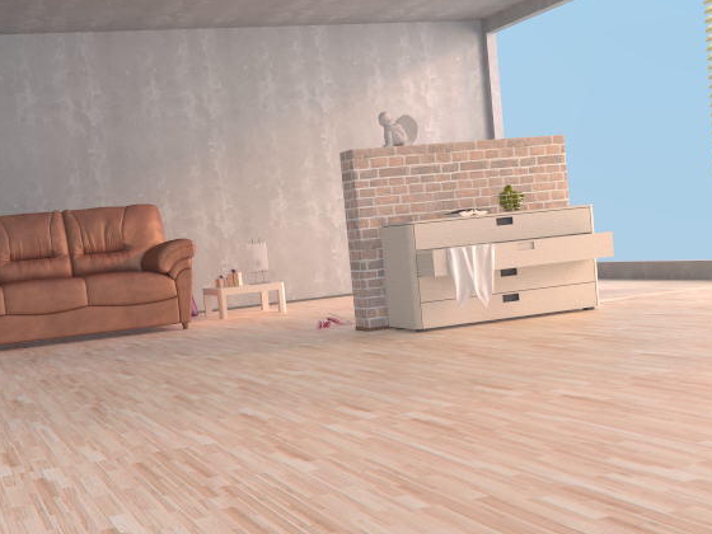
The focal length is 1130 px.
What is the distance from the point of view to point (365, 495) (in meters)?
2.50

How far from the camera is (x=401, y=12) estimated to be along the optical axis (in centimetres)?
1012

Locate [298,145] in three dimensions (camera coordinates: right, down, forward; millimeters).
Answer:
(-525, -1093, 10265)

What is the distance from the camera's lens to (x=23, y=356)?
23.2ft

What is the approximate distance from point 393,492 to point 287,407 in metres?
1.44

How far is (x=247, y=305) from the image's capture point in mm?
10080

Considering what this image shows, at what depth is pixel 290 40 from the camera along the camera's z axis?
33.6 ft

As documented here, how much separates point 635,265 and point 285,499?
6895 mm

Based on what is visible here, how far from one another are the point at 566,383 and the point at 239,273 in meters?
5.46

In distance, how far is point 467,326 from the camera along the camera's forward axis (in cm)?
633

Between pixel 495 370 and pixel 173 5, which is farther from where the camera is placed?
pixel 173 5

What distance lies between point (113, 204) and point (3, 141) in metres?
1.03

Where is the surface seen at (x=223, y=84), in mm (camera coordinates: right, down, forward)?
(-1173, -1603, 10016)

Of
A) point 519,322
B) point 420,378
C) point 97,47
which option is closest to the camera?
point 420,378

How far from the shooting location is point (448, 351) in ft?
16.9

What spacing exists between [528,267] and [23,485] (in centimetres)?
398

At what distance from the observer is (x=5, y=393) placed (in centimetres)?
513

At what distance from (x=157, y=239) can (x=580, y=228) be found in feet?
11.8

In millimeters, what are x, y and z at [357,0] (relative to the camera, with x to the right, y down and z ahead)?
(13, -2188, 9430)

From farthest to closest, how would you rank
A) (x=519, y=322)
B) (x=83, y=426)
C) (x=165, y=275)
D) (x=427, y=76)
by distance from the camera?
(x=427, y=76) → (x=165, y=275) → (x=519, y=322) → (x=83, y=426)

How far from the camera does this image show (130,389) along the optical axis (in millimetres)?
4835

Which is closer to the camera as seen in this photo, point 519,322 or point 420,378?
point 420,378

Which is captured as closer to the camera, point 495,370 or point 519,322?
point 495,370
